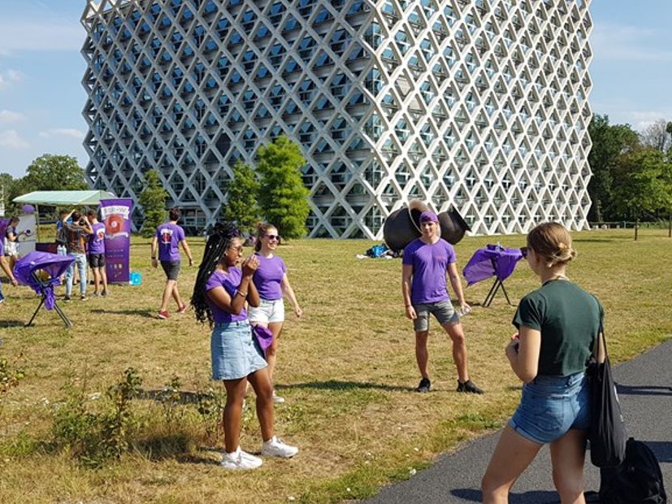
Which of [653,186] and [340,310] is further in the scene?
[653,186]

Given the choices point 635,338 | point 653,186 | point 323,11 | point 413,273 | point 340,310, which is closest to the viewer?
point 413,273

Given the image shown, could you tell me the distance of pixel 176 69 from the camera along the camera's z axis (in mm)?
76140

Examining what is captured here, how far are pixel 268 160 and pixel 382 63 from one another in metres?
19.2

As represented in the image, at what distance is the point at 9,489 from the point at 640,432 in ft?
18.1

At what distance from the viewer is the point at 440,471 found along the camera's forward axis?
5.26 meters

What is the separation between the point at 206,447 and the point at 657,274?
21.6 metres

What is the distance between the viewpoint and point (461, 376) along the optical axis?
7734mm

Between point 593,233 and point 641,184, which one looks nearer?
point 641,184

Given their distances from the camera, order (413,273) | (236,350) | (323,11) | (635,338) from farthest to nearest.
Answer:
(323,11), (635,338), (413,273), (236,350)

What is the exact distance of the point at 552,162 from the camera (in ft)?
259

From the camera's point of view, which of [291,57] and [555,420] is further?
[291,57]

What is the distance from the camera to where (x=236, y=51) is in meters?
70.3

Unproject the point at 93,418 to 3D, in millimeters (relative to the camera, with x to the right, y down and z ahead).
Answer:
(-2173, 1491, 5732)

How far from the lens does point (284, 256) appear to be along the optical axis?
109ft

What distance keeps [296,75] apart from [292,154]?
22556mm

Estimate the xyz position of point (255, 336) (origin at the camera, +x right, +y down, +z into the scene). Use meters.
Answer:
(-0.69, 0.73, 5.53)

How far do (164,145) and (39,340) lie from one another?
6891 centimetres

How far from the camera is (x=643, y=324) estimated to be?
12.5 metres

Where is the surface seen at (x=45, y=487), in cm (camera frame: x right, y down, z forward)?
(-218, 176, 479)

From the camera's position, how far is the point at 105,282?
15.6 m

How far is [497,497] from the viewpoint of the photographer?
11.2 ft

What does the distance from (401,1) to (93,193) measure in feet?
133
